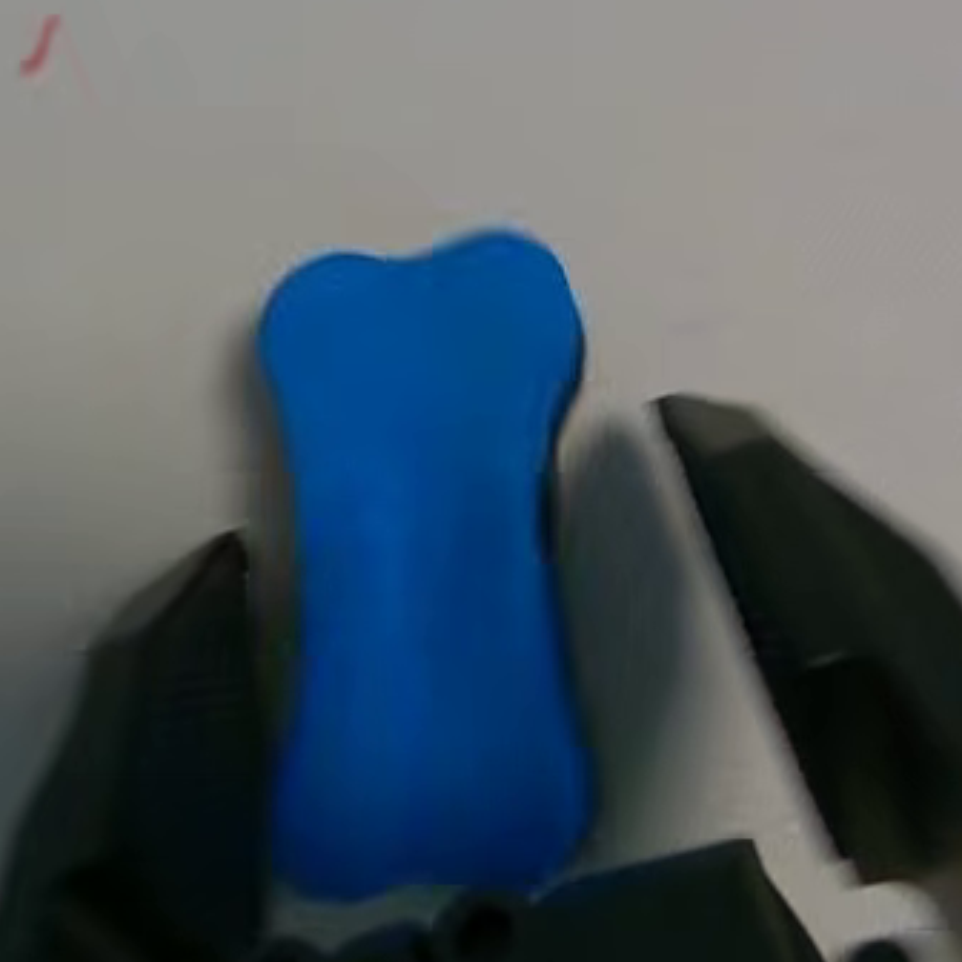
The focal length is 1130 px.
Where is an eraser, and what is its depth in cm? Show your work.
Position in the image: (419, 554)
Opposite edges: (415, 253), (440, 882)
Apparent span = sqrt((440 - 415)**2 + (882 - 253)**2) = 629 px
Physical span ~ 7.2 cm
Distance = focal length * physical span / apparent span = 1130 * 7.2 / 629 = 12.9 cm
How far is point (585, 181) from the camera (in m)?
0.161
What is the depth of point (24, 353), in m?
0.165
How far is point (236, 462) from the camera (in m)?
0.159
